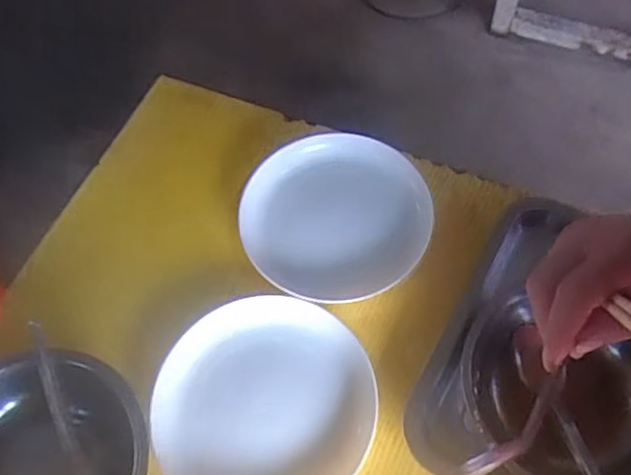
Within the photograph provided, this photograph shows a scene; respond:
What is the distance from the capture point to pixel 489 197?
58.4 cm

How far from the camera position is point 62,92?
174.5 cm

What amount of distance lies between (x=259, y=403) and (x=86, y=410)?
0.429 feet

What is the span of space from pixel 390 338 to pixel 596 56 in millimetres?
1431

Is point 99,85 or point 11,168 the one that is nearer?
point 11,168

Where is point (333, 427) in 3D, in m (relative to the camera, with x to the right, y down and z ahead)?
(0.014, 0.150, 0.497)

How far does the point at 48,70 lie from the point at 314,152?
4.702 ft

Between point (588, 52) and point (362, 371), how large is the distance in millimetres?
1477

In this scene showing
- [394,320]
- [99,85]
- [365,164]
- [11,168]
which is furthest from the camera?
[99,85]

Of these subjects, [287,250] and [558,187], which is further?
[558,187]

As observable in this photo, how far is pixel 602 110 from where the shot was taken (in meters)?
1.57

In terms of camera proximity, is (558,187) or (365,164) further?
(558,187)

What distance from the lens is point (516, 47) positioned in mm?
1701

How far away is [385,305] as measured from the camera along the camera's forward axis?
0.53m

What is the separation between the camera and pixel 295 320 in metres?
0.52

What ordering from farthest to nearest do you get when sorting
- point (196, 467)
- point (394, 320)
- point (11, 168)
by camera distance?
point (11, 168) > point (394, 320) > point (196, 467)

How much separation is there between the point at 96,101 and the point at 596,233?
163.5cm

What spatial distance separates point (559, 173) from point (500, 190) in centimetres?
103.6

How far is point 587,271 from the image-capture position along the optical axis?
331mm

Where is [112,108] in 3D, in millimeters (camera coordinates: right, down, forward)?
(-570, -362, 1772)

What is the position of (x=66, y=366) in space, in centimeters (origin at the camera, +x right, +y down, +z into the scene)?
(-18.9, 9.8, 48.7)

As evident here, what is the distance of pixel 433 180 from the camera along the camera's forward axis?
0.59m

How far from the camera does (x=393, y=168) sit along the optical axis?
1.916 ft
